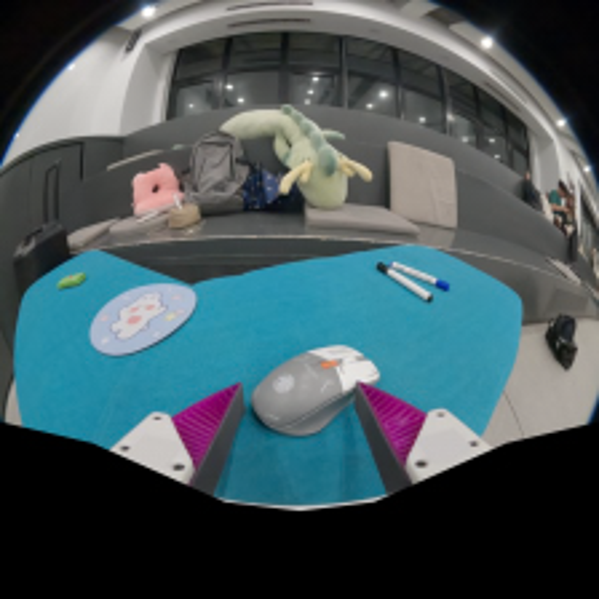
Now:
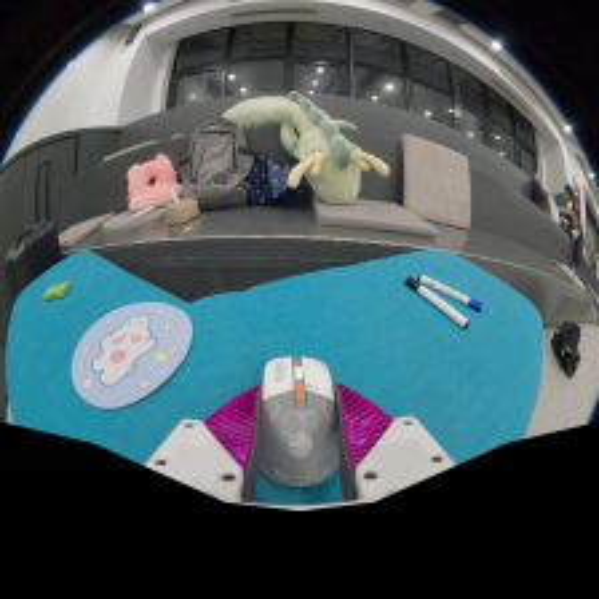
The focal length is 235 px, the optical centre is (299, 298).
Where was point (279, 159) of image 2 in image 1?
[273, 168]
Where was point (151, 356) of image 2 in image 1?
[162, 317]
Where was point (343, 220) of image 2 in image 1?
[329, 222]
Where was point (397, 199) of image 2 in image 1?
[384, 202]
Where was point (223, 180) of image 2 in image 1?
[221, 188]
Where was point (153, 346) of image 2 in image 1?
[164, 311]
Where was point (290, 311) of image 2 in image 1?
[275, 287]
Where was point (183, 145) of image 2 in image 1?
[184, 156]
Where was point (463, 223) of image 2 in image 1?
[450, 223]
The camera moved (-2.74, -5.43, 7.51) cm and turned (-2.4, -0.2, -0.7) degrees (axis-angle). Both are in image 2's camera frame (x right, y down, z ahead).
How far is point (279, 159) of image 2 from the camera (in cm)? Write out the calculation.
In image 1: (273, 168)
Lens distortion: too large to triangulate
Estimated depth ≈ 97.7 cm
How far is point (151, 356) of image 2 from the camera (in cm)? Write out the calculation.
In image 1: (162, 317)
Lens distortion: too large to triangulate
Estimated depth ≈ 22.5 cm
